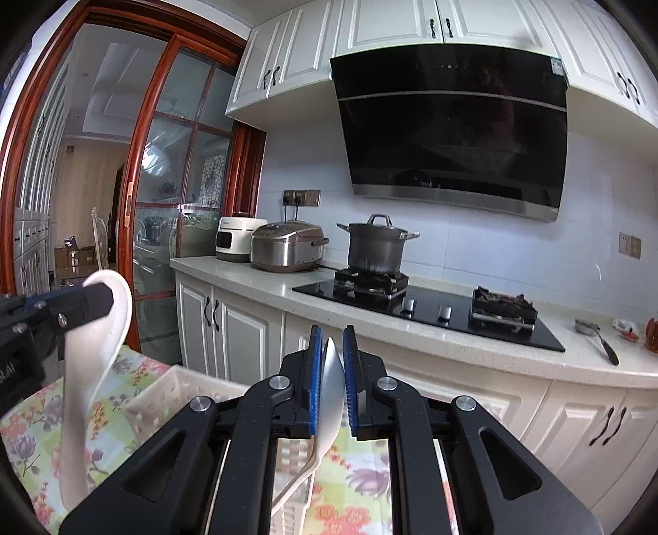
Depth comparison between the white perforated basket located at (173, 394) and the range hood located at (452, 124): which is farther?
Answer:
The range hood
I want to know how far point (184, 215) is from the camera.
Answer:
Around 1288 millimetres
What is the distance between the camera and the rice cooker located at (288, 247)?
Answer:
Around 1020 millimetres
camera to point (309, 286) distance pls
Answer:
Around 827 millimetres
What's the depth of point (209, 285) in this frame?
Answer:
Around 939 millimetres
